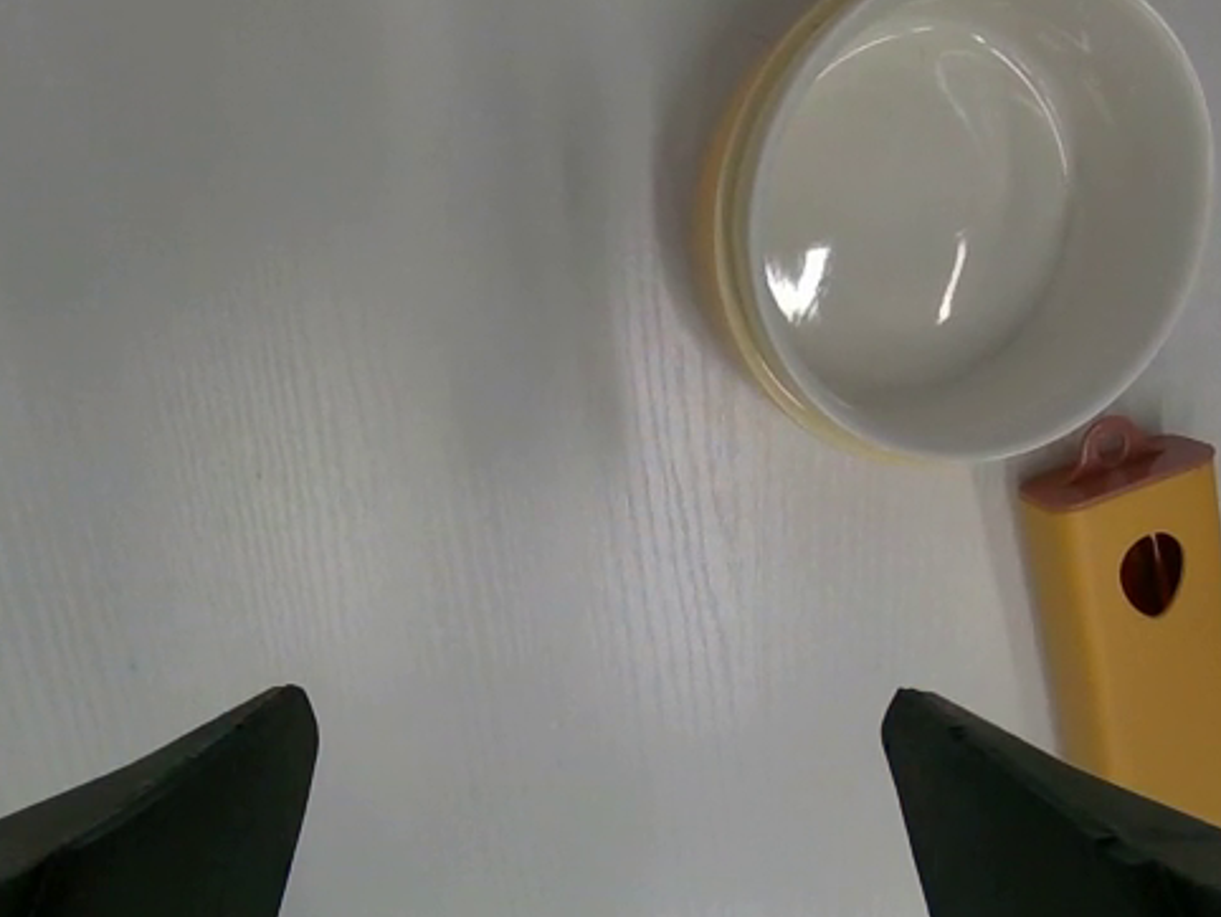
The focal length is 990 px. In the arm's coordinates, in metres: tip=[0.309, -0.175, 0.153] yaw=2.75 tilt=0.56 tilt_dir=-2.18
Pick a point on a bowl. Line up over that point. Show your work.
Bowl: at (956, 191)
Where the gripper would land: (547, 499)
Error right in the picture ~ 0.114 m
Error up in the picture ~ 0.086 m
Picture right, in the arm's axes = (cos(yaw), sin(yaw)) = (cos(2.75), sin(2.75)) = (-0.924, 0.382)
Picture up, in the arm's axes = (-sin(yaw), cos(yaw)) = (-0.382, -0.924)
Move = error right * picture right + error up * picture up = 0.114 * (-0.924, 0.382) + 0.086 * (-0.382, -0.924) = (-0.138, -0.036) m
New position = tip + move = (0.309, -0.175) + (-0.138, -0.036) = (0.171, -0.211) m
Distance to move = sqrt((-0.138)**2 + (-0.036)**2) = 0.143 m
Lined up to begin with (within 0.02 m)? 0.143 >= 0.02, so no
